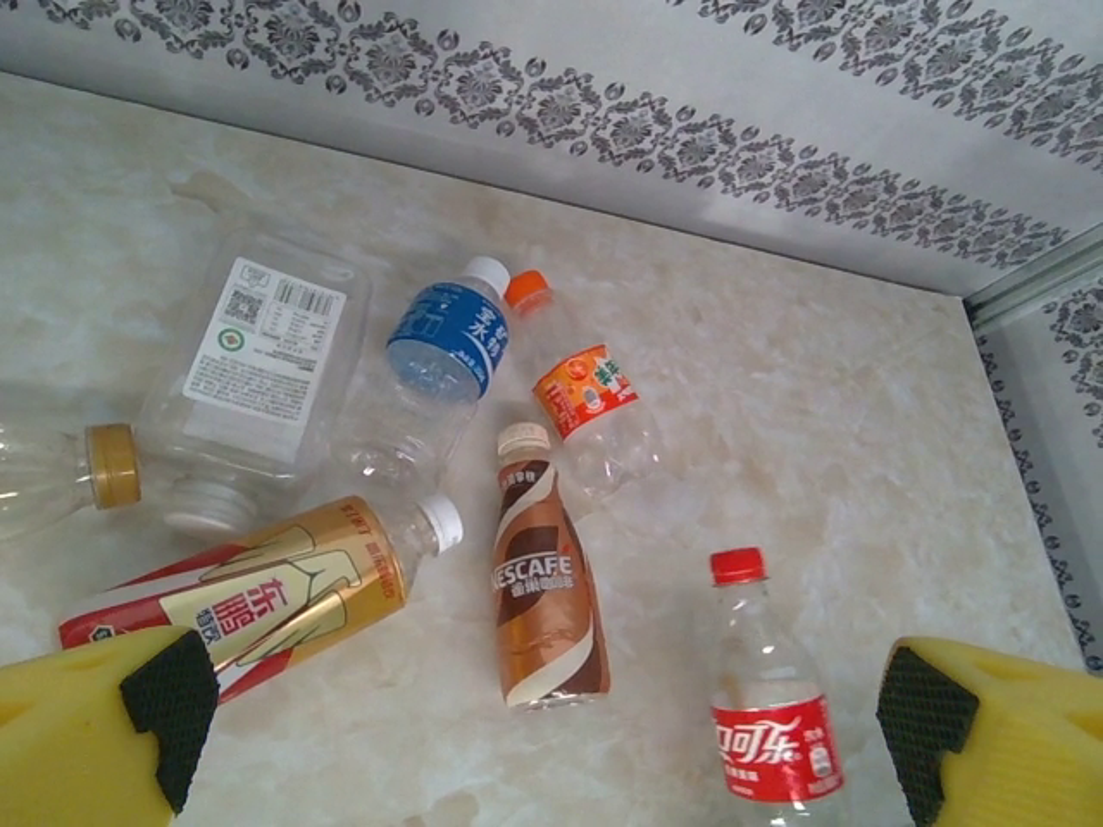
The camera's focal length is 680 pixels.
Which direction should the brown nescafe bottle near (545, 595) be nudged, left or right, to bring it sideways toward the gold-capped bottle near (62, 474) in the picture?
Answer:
Left
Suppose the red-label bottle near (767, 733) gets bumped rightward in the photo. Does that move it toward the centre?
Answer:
No
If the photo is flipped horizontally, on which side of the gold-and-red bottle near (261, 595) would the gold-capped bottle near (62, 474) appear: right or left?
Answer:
Right
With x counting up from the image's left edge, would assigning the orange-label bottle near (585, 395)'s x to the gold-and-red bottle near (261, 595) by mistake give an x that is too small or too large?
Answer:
Too large
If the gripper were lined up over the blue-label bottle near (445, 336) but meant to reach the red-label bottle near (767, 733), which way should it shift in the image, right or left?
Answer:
Right
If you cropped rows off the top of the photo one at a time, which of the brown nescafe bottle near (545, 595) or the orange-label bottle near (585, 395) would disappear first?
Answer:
The orange-label bottle
